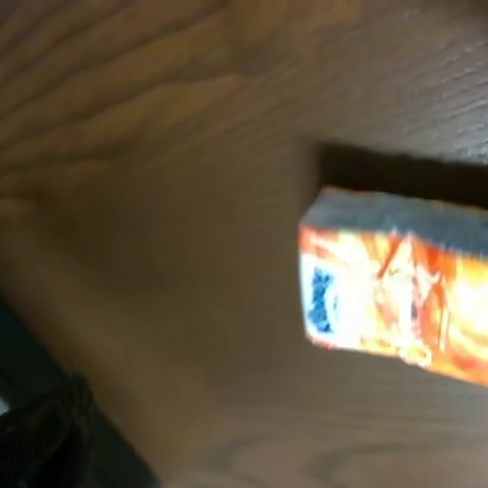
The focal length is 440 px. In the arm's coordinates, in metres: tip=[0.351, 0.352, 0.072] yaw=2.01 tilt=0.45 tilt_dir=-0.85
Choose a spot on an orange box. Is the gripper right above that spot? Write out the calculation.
Orange box: at (422, 302)
Where the gripper would land: (377, 279)
Offset right in the picture: about 0.014 m
Offset up in the picture: about -0.005 m
Picture right, in the arm's axes = (cos(yaw), sin(yaw)) = (cos(2.01), sin(2.01)) = (-0.425, 0.905)
Picture up, in the arm's axes = (-sin(yaw), cos(yaw)) = (-0.905, -0.425)
Move = offset right * picture right + offset up * picture up = 0.014 * (-0.425, 0.905) + (-0.005) * (-0.905, -0.425) = (-0.001, 0.015) m
New position = tip + move = (0.351, 0.352) + (-0.001, 0.015) = (0.350, 0.367) m
Length of the move = sqrt((-0.001)^2 + 0.015^2) = 0.015 m
Lined up (within 0.02 m)? 0.015 < 0.02, so yes
